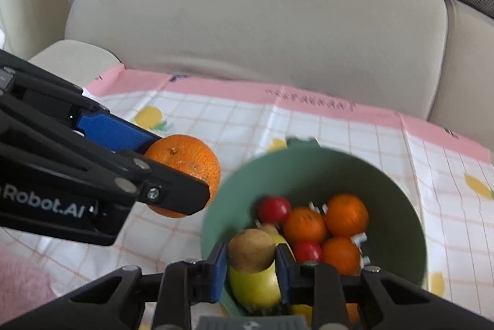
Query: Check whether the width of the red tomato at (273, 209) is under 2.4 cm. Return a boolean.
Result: false
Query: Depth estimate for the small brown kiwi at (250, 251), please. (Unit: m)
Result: 0.142 m
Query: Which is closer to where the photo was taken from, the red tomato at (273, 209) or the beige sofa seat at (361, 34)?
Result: the red tomato
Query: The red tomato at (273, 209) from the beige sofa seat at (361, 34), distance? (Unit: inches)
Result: 16.2 in
